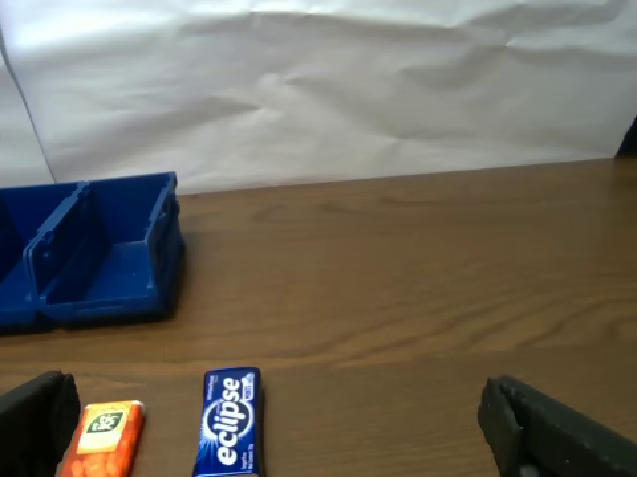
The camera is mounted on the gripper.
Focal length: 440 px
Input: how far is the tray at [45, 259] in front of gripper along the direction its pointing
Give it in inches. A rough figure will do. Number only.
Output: 9
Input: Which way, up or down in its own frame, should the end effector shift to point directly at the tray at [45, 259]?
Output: down
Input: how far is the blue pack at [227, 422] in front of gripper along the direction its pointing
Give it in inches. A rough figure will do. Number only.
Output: 4
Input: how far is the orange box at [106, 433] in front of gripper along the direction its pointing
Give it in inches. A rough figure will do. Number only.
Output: 4
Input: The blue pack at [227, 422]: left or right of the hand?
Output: left
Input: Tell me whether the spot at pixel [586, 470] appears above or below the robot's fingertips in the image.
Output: below
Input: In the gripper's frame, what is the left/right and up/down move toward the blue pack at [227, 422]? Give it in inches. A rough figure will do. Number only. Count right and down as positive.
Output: [-1, 6]
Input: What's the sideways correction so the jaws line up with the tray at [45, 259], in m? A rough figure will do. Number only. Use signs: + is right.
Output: -0.20
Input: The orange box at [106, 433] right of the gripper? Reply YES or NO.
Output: NO
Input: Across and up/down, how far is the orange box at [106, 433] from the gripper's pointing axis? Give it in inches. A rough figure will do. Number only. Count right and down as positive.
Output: [-4, 6]
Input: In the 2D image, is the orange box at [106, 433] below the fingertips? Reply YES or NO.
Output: YES
